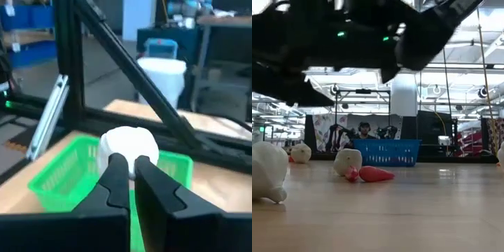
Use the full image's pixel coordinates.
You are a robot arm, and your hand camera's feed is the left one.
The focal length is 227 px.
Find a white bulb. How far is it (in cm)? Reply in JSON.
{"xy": [129, 146], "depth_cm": 11.2}
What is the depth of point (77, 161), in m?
0.312
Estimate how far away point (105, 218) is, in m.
0.035
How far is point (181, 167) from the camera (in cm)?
25.9
